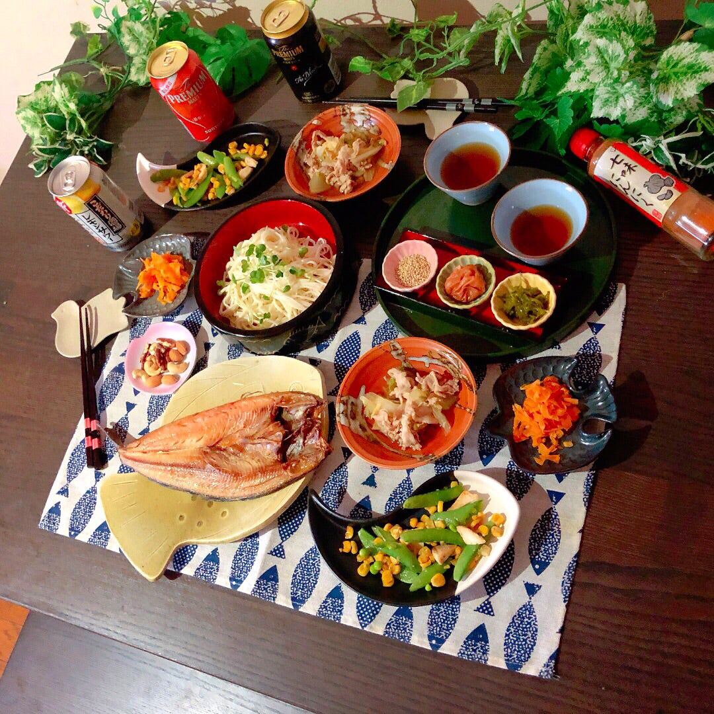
Input: Estimate how far the red lacquer bowl at (242,232) lies from the black chopsticks at (427,104) in the physical scene.
(A) 5 inches (B) 10 inches (C) 2 inches
Output: B
Input: how wide would u say the green round lacquer tray is
(A) 4 inches (B) 2 inches (C) 10 inches (D) 6 inches
Output: C
Input: Pick the larger object: the black chopsticks at (427,104) or the blue and white fish-patterned placemat.
(A) the blue and white fish-patterned placemat (B) the black chopsticks
Output: A
Input: What's the minimum gripper opening that fits around the red lacquer bowl at (242,232)?
(A) 3 inches (B) 13 inches (C) 7 inches
Output: C
Input: The black chopsticks at (427,104) — depth?
(A) 32 inches (B) 52 inches
Output: A
Input: At what distance from the camera does the red chopsticks at (89,393) appear?
(A) 32 inches (B) 184 inches (C) 103 inches (D) 58 inches
Output: A
